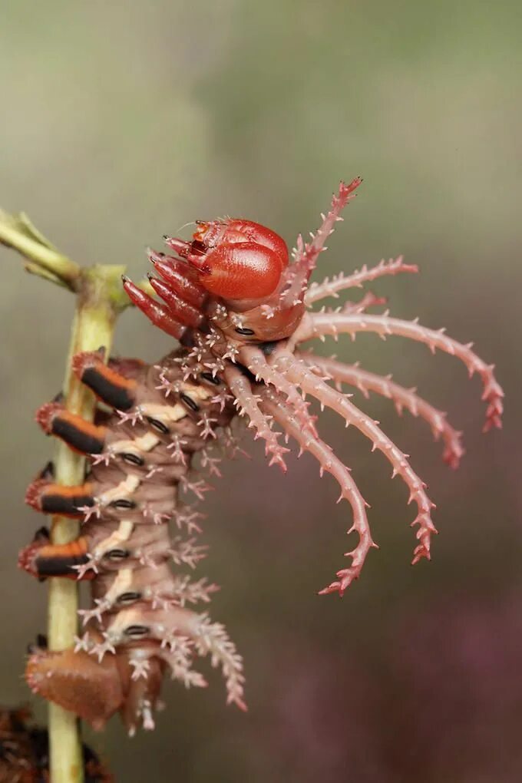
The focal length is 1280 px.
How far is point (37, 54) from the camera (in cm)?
15.7
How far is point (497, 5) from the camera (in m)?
0.16
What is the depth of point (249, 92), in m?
0.16
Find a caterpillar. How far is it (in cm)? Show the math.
Location: (184, 440)
Endpoints: (58, 702), (360, 182)
Apparent span = sqrt((360 - 58)^2 + (702 - 182)^2) = 601 px
True span: about 5.5 cm
Depth = focal length * true span / apparent span = 1280 * 5.5 / 601 = 11.7 cm
